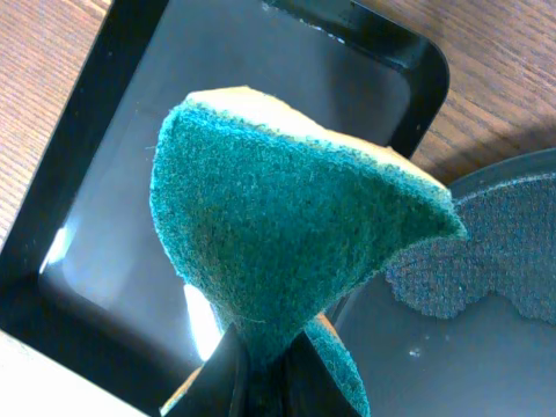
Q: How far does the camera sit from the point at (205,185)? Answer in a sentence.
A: The point at (205,185) appears at a camera distance of 7.7 cm.
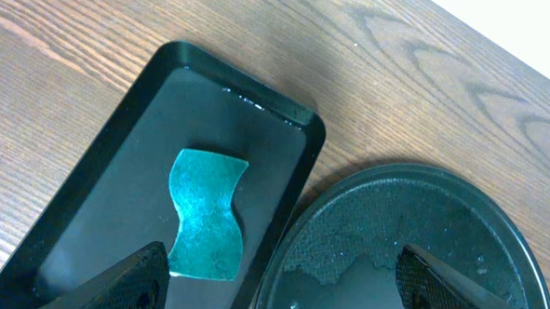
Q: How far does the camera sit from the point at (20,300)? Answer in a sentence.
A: The point at (20,300) appears at a camera distance of 24.8 cm.
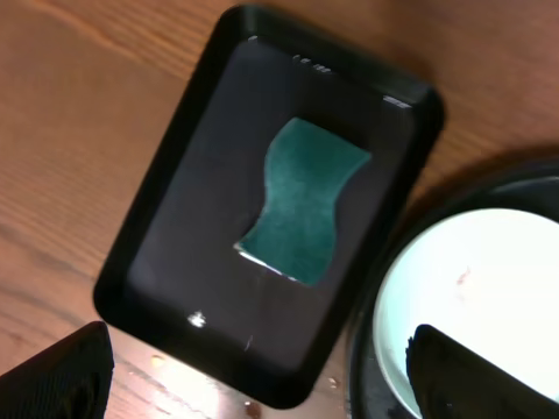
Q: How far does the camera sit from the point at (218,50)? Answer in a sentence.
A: The point at (218,50) appears at a camera distance of 30.6 cm.
